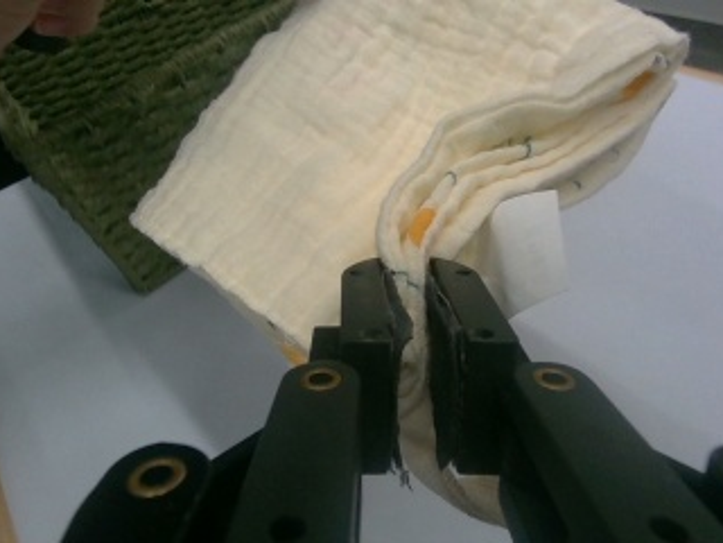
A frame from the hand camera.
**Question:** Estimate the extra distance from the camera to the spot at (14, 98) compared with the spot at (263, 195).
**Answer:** 263 millimeters

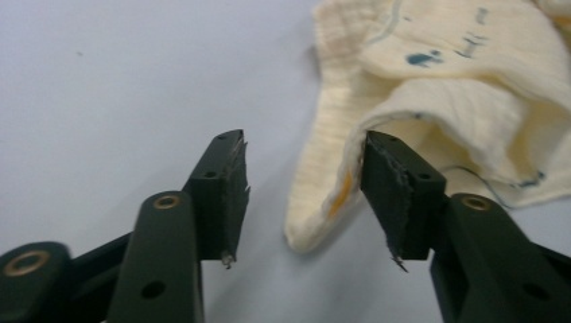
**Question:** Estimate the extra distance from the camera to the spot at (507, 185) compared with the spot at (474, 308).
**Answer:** 82 millimeters

